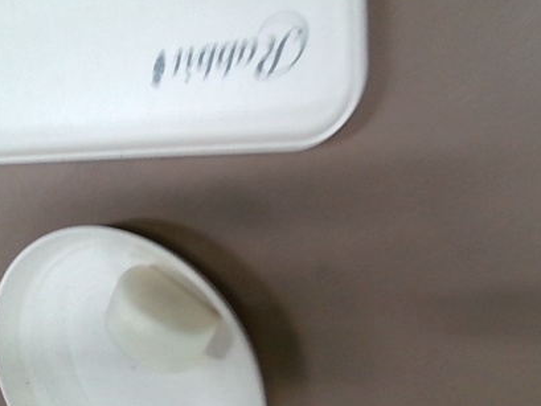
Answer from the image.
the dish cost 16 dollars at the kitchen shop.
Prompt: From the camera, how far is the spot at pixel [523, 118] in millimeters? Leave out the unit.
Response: 222

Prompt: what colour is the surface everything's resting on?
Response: it's a greyish brown.

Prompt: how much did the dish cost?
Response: 16 dollars

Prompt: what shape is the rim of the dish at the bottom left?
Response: round

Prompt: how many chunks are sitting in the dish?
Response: just one

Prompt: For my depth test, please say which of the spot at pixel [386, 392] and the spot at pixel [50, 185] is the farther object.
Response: spot at pixel [50, 185]

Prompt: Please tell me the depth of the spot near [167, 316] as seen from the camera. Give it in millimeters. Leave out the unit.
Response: 269

